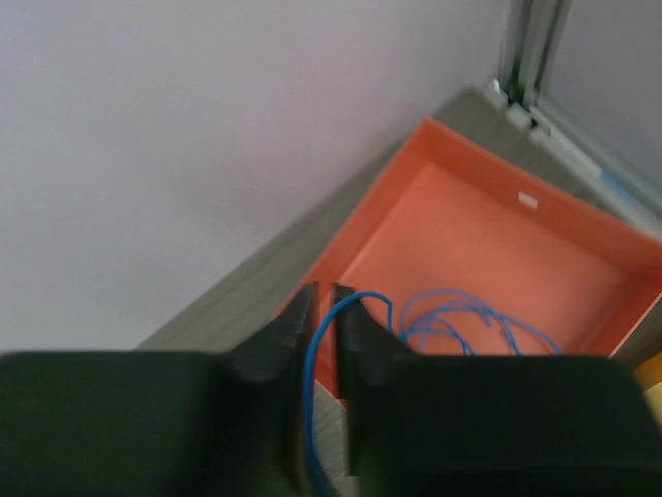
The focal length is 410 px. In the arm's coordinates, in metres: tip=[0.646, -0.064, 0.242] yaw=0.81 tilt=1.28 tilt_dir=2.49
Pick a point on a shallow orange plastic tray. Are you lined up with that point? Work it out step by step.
Shallow orange plastic tray: at (451, 217)
Going straight down, the gripper lands at: (412, 360)
Error right in the image ≈ 0.043 m
Error up in the image ≈ 0.117 m
Image right, in the arm's axes = (cos(yaw), sin(yaw)) = (cos(0.81), sin(0.81)) = (0.689, 0.724)
Image up, in the arm's axes = (-sin(yaw), cos(yaw)) = (-0.724, 0.689)
Move = error right · image right + error up · image up = 0.043 · (0.689, 0.724) + 0.117 · (-0.724, 0.689) = (-0.055, 0.112) m
Goal = tip + move = (0.646, -0.064) + (-0.055, 0.112) = (0.591, 0.048) m
Length of the move = √((-0.055)² + 0.112²) = 0.125 m
Lined up (within 0.02 m)? 0.125 ≥ 0.02, so no
